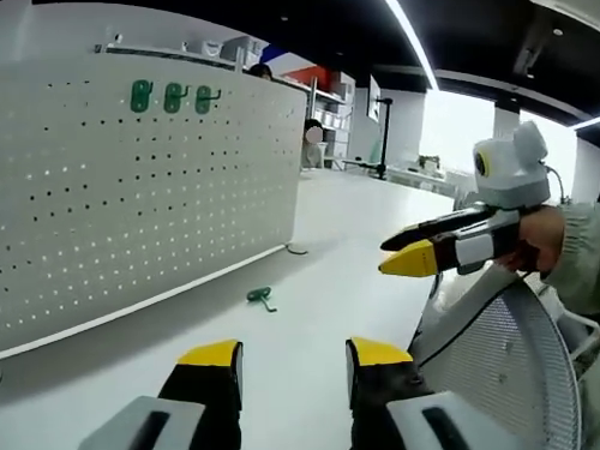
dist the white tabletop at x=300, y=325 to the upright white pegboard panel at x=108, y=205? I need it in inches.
12.7

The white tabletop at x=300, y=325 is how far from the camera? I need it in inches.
14.3

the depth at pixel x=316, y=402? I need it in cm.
23.6

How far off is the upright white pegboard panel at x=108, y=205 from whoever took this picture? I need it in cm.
26.1

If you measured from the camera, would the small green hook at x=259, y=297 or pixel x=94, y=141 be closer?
pixel x=94, y=141

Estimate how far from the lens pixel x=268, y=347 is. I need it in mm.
314

